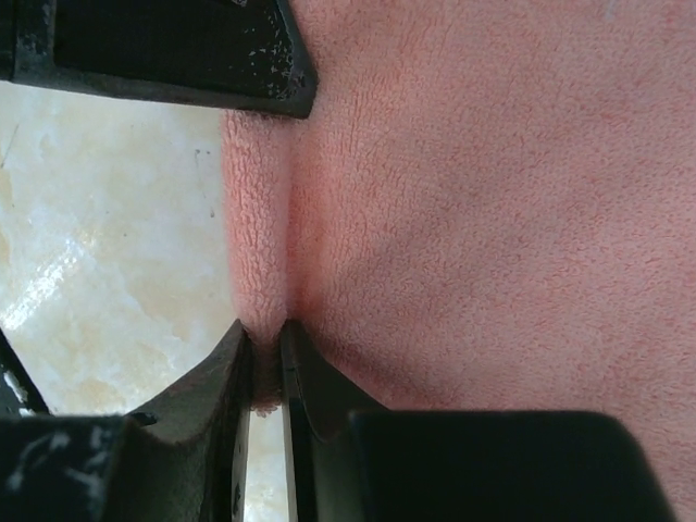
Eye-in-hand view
<question>Guess how far the pink towel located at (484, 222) is from the lens. A rough figure will do. Reply in plain English.</question>
<answer>I'd estimate 117 millimeters.</answer>
<question>Should the TCP slide left or right to align with the pink towel? Reply in plain English.</question>
<answer>Right, no doubt.</answer>
